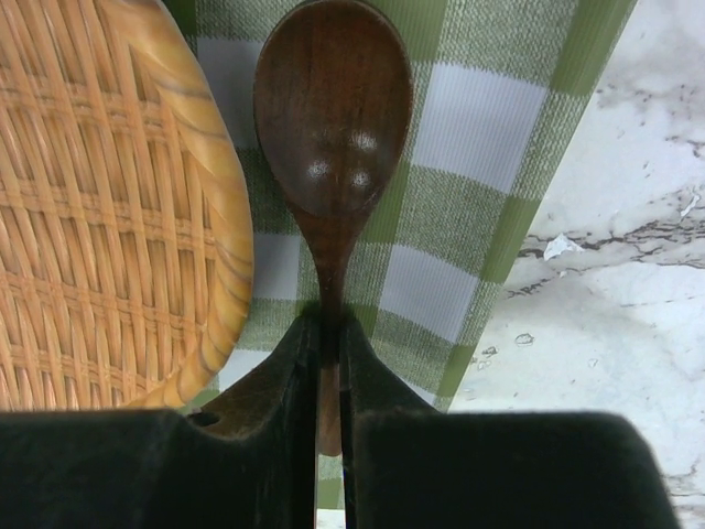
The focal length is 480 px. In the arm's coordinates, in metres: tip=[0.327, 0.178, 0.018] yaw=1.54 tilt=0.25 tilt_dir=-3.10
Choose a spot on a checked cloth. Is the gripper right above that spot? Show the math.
Checked cloth: pixel (452, 219)
Where the gripper would land: (332, 322)
Gap right in the picture ~ 0.032 m
Gap up in the picture ~ 0.042 m
Picture right, in the arm's axes = (cos(yaw), sin(yaw)) = (cos(1.54), sin(1.54)) = (0.031, 1.000)
Picture up, in the arm's axes = (-sin(yaw), cos(yaw)) = (-1.000, 0.031)
Move = gap right * picture right + gap up * picture up = 0.032 * (0.031, 1.000) + 0.042 * (-1.000, 0.031) = (-0.041, 0.033) m
Goal = tip + move = (0.327, 0.178) + (-0.041, 0.033) = (0.286, 0.211) m
Distance to move = sqrt((-0.041)**2 + 0.033**2) = 0.053 m
Lined up (within 0.02 m)? 0.053 >= 0.02, so no
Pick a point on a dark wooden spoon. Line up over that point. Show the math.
Dark wooden spoon: pixel (333, 110)
Where the gripper would land: (332, 322)
Gap right in the picture ~ 0.004 m
Gap up in the picture ~ 0.073 m
Picture right, in the arm's axes = (cos(yaw), sin(yaw)) = (cos(1.54), sin(1.54)) = (0.031, 1.000)
Picture up, in the arm's axes = (-sin(yaw), cos(yaw)) = (-1.000, 0.031)
Move = gap right * picture right + gap up * picture up = 0.004 * (0.031, 1.000) + 0.073 * (-1.000, 0.031) = (-0.073, 0.006) m
Goal = tip + move = (0.327, 0.178) + (-0.073, 0.006) = (0.254, 0.184) m
Distance to move = sqrt((-0.073)**2 + 0.006**2) = 0.073 m
Already lined up (within 0.02 m)? 0.073 >= 0.02, so no
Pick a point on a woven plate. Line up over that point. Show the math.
Woven plate: pixel (22, 198)
Where the gripper would land: (332, 322)
Gap right in the picture ~ -0.072 m
Gap up in the picture ~ 0.051 m
Picture right, in the arm's axes = (cos(yaw), sin(yaw)) = (cos(1.54), sin(1.54)) = (0.031, 1.000)
Picture up, in the arm's axes = (-sin(yaw), cos(yaw)) = (-1.000, 0.031)
Move = gap right * picture right + gap up * picture up = -0.072 * (0.031, 1.000) + 0.051 * (-1.000, 0.031) = (-0.053, -0.070) m
Goal = tip + move = (0.327, 0.178) + (-0.053, -0.070) = (0.274, 0.108) m
Distance to move = sqrt((-0.053)**2 + (-0.070)**2) = 0.088 m
Already lined up (within 0.02 m)? 0.088 >= 0.02, so no
